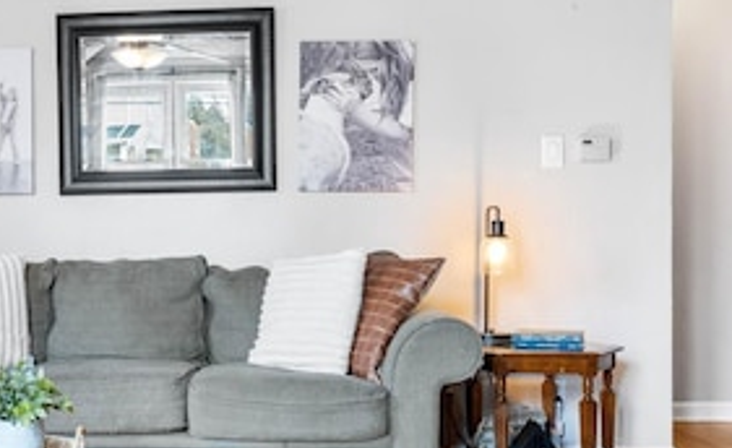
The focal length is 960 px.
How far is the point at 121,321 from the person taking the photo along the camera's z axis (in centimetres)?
352

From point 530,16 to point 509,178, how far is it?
0.66 metres

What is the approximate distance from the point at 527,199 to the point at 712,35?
2.05m

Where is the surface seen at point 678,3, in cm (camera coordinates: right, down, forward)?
(163, -115, 554)

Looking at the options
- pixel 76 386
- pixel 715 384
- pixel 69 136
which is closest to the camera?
pixel 76 386

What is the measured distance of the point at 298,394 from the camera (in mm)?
2977

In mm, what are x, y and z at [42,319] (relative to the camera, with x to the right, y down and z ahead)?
(-1237, 360, 3541)

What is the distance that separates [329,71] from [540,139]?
91 centimetres

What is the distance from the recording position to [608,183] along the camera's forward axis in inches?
163

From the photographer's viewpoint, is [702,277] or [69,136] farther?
[702,277]

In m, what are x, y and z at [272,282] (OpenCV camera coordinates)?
(-0.35, 0.22, 3.56)

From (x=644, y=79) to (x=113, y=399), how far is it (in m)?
2.53

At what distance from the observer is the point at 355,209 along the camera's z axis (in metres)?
4.03

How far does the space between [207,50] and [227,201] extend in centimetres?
63

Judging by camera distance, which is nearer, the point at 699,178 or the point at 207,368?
the point at 207,368

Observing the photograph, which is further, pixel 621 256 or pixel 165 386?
pixel 621 256

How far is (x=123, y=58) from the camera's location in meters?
3.99

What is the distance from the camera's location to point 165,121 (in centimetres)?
398

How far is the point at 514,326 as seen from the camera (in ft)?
13.4

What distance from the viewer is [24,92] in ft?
13.0

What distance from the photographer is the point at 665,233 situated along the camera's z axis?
13.6ft

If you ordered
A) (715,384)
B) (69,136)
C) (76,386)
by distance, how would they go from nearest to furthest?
(76,386), (69,136), (715,384)

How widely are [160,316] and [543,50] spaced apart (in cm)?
192
